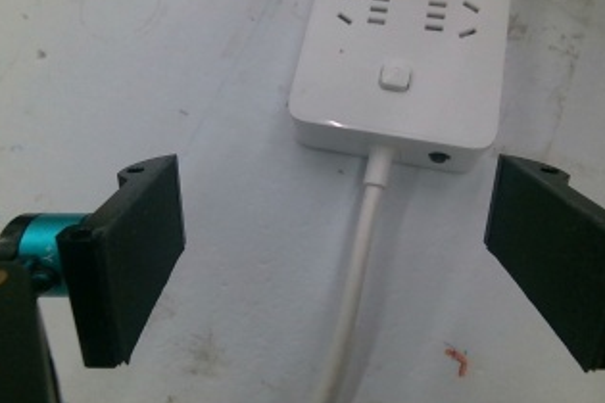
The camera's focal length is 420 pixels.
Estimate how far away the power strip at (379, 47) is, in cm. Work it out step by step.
Actual span ≈ 8.5 cm
Endpoints: (303, 40), (502, 59)
Span in the image = √((502 − 303)² + (59 − 40)²) = 200 px
Depth = focal length × actual span / span in the image = 420 × 8.5 / 200 = 17.9 cm
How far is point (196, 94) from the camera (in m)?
0.221
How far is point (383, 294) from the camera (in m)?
0.179
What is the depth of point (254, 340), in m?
0.180
